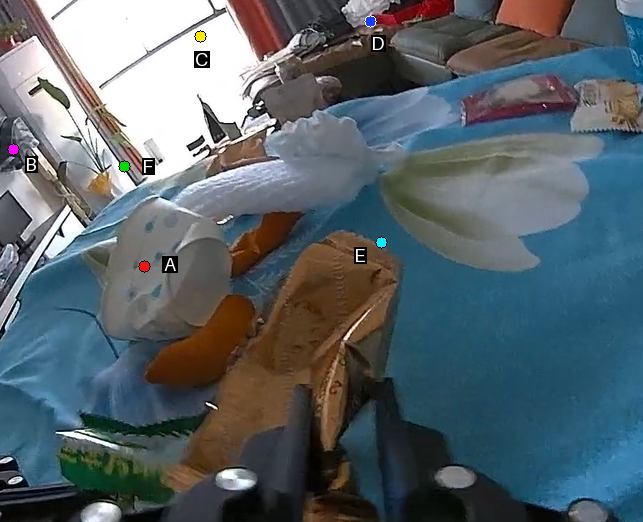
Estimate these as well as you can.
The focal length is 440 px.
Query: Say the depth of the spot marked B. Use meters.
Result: 2.47 meters.
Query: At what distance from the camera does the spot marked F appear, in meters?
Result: 3.37 meters.
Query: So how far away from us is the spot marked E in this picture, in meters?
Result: 0.21 meters.
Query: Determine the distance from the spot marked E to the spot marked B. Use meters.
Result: 3.23 meters.
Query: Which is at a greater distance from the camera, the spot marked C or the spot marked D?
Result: The spot marked C.
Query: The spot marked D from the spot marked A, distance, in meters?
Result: 2.75 meters.
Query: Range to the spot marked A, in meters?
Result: 0.22 meters.
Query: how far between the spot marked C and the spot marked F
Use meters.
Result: 1.44 meters.
